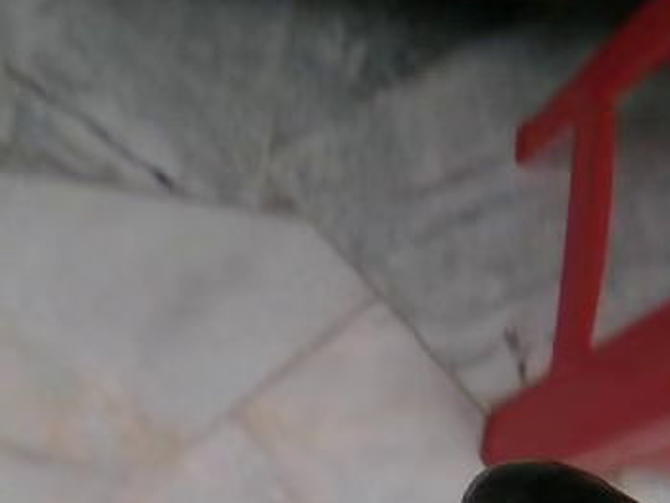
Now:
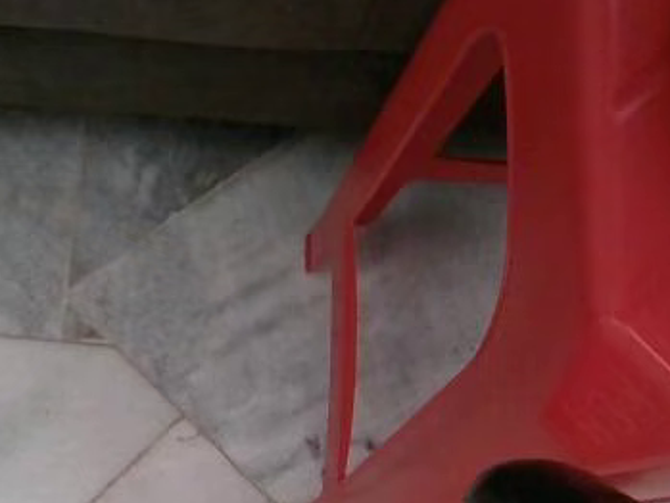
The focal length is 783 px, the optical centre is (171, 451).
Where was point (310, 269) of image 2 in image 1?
[520, 160]
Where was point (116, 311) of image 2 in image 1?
[316, 186]
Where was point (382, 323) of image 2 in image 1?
hidden
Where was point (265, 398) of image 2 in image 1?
[465, 287]
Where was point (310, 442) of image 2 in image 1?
[508, 336]
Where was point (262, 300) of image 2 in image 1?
[468, 188]
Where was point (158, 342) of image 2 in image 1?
[357, 220]
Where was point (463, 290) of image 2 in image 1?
out of view
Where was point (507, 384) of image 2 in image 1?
out of view
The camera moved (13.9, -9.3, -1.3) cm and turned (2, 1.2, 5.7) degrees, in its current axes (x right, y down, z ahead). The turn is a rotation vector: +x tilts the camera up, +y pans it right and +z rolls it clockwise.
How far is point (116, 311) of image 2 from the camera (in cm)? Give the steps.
In image 1: (316, 186)
Lens distortion: small
Corrected for the turn = (316, 186) rotated by (-2, -1.2, -5.7) degrees = (272, 205)
Parallax in x = 272 - 116 = 156 px
Pixels from centre = 272 - 171 = 101 px
Depth = (focal length * move right - pixels from centre * move ahead) / parallax = (783 * 13.9 - 101 * (-1.3)) / 156 = (10883.7 - (-131.3)) / 156 = 11015 / 156 = 70.6 cm
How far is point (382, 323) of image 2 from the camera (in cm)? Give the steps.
In image 1: hidden, so can't triangulate
Depth by eye: about 68.9 cm
